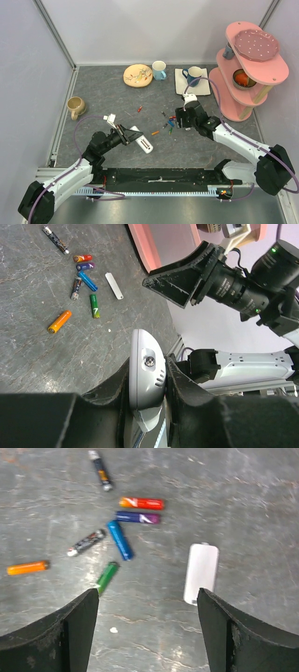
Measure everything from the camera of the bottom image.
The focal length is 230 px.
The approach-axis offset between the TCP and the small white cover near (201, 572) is 6.1 cm.
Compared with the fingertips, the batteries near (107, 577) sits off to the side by 4.1 cm to the left.
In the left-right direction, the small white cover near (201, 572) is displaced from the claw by 5.4 cm to the right.
